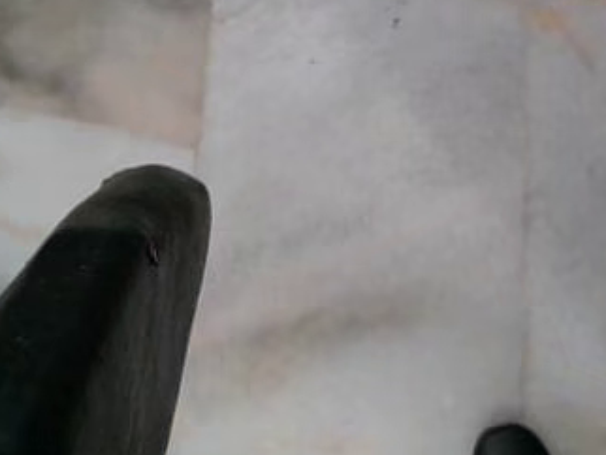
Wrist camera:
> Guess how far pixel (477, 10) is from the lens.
about 28.6 inches
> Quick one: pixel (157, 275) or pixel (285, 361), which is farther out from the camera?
pixel (285, 361)
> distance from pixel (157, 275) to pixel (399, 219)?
about 25.5 inches
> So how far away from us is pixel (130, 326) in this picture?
about 2.9 inches
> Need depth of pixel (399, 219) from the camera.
about 28.3 inches
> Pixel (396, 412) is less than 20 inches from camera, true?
no
